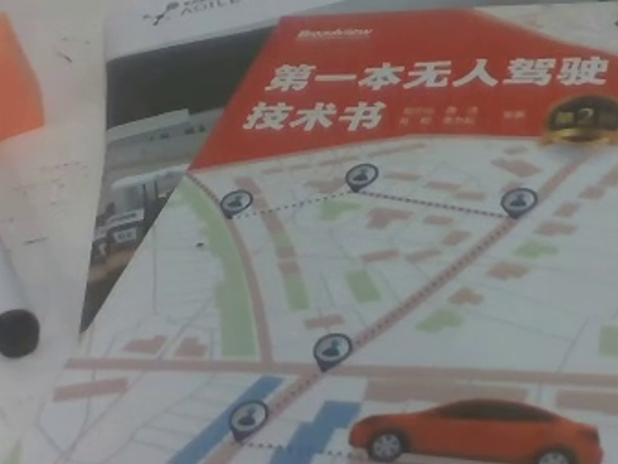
how far is it the point at (460, 424) to the point at (403, 98)
A. 41 cm
B. 14 cm
C. 20 cm
D. 29 cm
Answer:
B. 14 cm
Compute the depth of the point at (331, 17) in camera coordinates.
A. 44 cm
B. 29 cm
Answer:
A. 44 cm
Estimate depth: the point at (381, 100).
A. 54 cm
B. 77 cm
C. 38 cm
Answer:
C. 38 cm
How far into the scene is the point at (460, 424), counting from the camera?
A. 27 cm
B. 51 cm
C. 14 cm
Answer:
A. 27 cm
